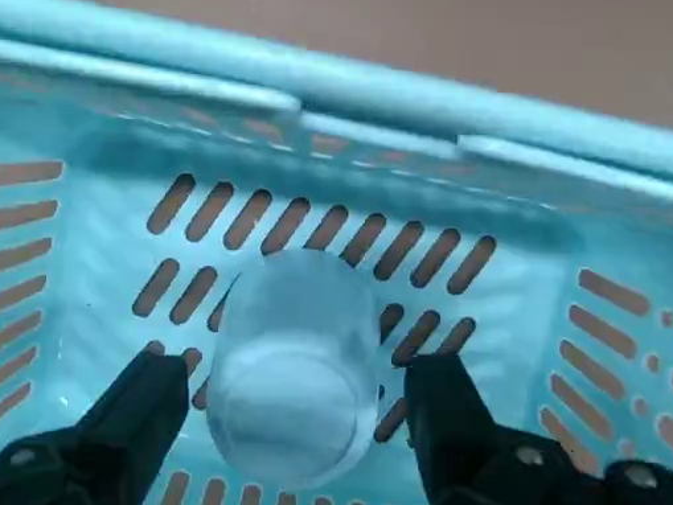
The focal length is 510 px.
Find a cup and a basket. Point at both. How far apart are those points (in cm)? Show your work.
Cup: at (294, 373), depth: about 15.8 cm
Basket: at (343, 99), depth: about 9.0 cm
Offset in the image plane: about 7.2 cm
Depth offset = 15.8 - 9.0 = 6.8 cm
Total distance = sqrt(offset in the image plane^2 + depth offset^2) = sqrt(7.2^2 + 6.8^2) = 9.9 cm
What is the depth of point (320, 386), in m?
0.16
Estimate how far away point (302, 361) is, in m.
0.16
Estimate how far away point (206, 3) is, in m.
0.23
